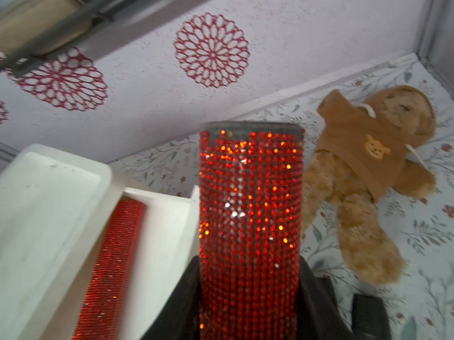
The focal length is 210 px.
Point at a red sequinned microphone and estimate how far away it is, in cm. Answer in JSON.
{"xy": [251, 154], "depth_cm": 6.6}
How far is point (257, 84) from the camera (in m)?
0.556
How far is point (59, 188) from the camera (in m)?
0.294
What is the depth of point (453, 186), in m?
0.324
